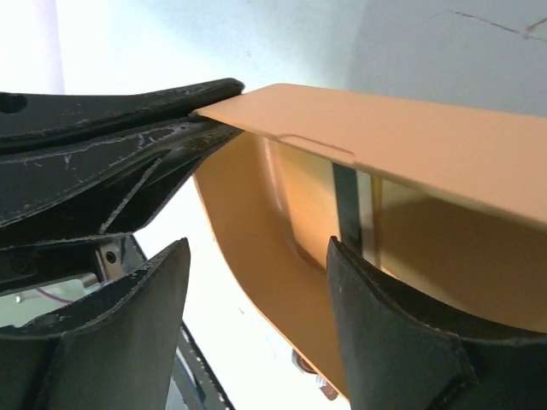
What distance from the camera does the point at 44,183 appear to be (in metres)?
0.111

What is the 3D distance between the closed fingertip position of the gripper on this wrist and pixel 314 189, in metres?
0.035

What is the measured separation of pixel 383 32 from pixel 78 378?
0.170 m

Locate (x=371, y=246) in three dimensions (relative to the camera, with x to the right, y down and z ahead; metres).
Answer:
(0.037, 0.016, 0.141)

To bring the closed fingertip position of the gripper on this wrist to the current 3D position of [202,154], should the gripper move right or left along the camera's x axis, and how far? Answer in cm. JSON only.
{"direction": "left", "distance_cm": 2.3}

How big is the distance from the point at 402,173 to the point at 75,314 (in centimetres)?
7.3

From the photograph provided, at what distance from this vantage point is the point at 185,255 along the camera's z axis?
0.450 ft

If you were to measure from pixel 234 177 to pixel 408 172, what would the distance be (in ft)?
0.354

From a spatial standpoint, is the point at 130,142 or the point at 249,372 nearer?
the point at 130,142

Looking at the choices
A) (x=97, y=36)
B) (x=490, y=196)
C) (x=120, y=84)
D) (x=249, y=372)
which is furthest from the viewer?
(x=97, y=36)

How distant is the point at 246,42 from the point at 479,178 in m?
0.207

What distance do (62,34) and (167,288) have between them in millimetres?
716

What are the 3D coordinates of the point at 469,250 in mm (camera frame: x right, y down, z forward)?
(58, 13, 110)

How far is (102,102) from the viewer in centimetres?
12.4

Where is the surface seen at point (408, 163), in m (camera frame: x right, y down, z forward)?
(0.029, -0.009, 0.079)

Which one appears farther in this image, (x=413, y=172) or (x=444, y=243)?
(x=444, y=243)

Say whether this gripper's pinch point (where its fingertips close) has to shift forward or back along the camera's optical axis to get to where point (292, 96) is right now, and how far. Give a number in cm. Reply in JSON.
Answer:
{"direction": "back", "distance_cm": 2.2}

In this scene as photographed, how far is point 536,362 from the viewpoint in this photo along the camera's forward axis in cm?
4.2

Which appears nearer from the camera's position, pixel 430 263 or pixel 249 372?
pixel 430 263

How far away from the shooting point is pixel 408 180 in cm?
7.5

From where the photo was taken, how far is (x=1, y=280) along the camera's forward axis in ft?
0.383

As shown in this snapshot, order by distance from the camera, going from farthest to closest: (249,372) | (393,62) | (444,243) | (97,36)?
(97,36), (249,372), (393,62), (444,243)

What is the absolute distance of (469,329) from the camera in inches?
2.59

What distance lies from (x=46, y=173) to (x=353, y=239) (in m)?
0.111

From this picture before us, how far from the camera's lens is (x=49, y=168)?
0.112 m

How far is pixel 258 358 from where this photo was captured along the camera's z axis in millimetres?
321

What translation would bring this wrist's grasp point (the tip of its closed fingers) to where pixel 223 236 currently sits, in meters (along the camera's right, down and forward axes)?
(-0.018, -0.002, 0.027)
